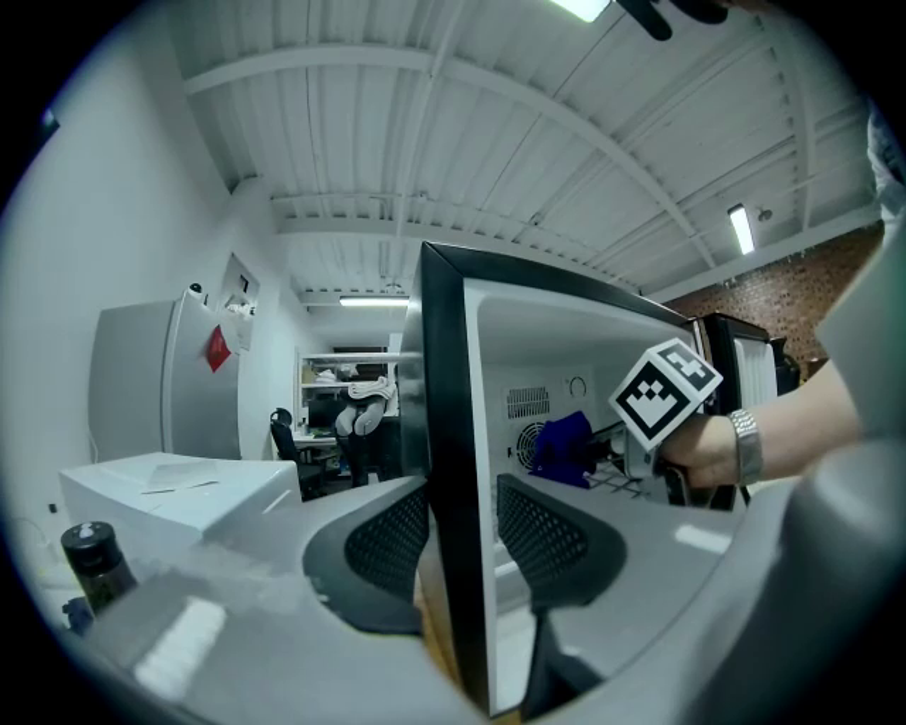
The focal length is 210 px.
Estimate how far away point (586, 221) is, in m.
1.89
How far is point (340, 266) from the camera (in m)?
2.44
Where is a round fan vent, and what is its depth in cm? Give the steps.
Pixel: (527, 439)
Edge pixels: (521, 465), (532, 424)
Size in the image = sqrt((532 - 521)^2 + (465 - 424)^2) = 42 px
Actual size: about 7.0 cm
Distance from the camera = focal length * actual size / size in the image = 210 * 7.0 / 42 = 35.0 cm
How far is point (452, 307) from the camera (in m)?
0.10
